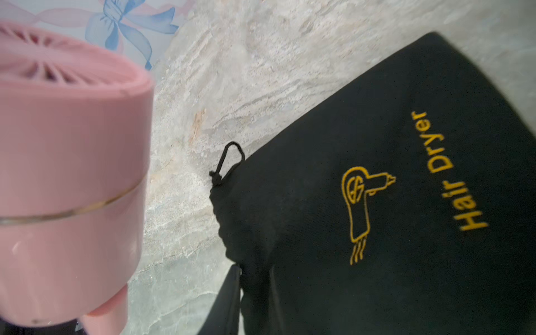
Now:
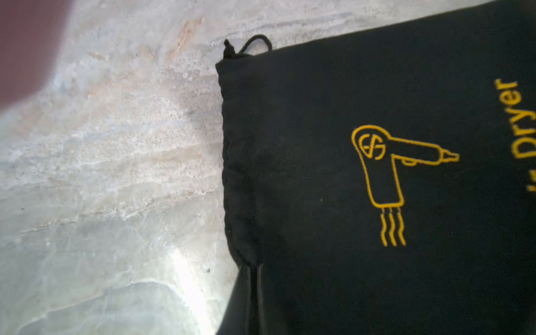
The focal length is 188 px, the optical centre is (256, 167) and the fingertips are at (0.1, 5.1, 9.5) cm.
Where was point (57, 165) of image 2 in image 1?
[145, 229]
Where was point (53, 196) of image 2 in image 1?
[147, 248]
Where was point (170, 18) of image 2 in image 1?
[185, 113]
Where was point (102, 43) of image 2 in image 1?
[151, 142]
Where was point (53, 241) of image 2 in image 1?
[153, 276]
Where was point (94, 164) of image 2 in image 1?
[164, 225]
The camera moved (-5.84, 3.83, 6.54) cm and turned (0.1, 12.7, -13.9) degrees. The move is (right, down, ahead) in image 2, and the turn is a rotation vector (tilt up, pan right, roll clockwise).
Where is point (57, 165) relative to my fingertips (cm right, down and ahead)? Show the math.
Same point in image 1: (145, 229)
Lens distortion: small, but non-square pixels can throw off triangulation
Depth by eye ≈ 16.2 cm
Right of the camera = (x − centre x) × depth ÷ focal length = (57 − 256) × 16.2 ÷ 188 = -17.1 cm
Down from the camera = (y − centre y) × depth ÷ focal length = (165 − 167) × 16.2 ÷ 188 = -0.2 cm
Offset = (right, down, depth) − fingertips = (-17.1, -0.2, 16.2) − (0.1, 5.1, 9.5) = (-17.2, -5.3, 6.7) cm
Between the fingers? no
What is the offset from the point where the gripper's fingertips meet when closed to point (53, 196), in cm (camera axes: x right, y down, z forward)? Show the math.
Same point in image 1: (147, 248)
Lens distortion: small, but non-square pixels can throw off triangulation
Depth by eye ≈ 15.4 cm
Right of the camera ≈ -16.7 cm
Down from the camera ≈ 2.2 cm
Offset = (right, down, depth) − fingertips = (-16.7, 2.2, 15.4) − (0.1, 5.1, 9.5) = (-16.8, -2.9, 5.9) cm
Between the fingers? no
